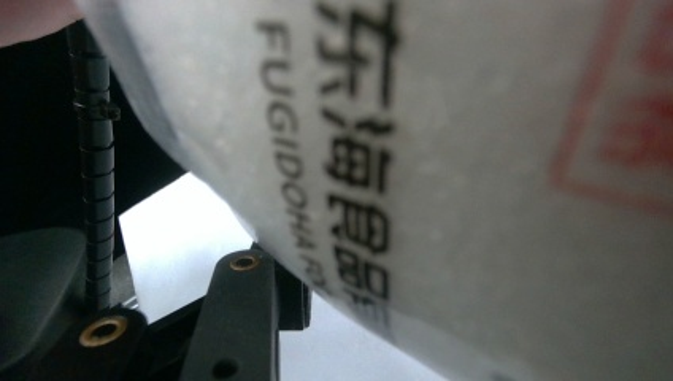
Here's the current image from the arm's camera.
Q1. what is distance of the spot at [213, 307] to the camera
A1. approx. 6.8 cm

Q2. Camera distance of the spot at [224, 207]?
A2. approx. 29.4 cm

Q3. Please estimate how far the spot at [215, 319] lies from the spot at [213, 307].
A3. approx. 0.4 cm

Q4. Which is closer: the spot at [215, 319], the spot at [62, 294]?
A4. the spot at [215, 319]

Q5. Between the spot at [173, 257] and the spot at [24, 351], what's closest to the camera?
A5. the spot at [24, 351]

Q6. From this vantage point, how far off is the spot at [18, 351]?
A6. approx. 14.5 cm

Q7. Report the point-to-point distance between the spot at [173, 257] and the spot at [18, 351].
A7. approx. 12.8 cm

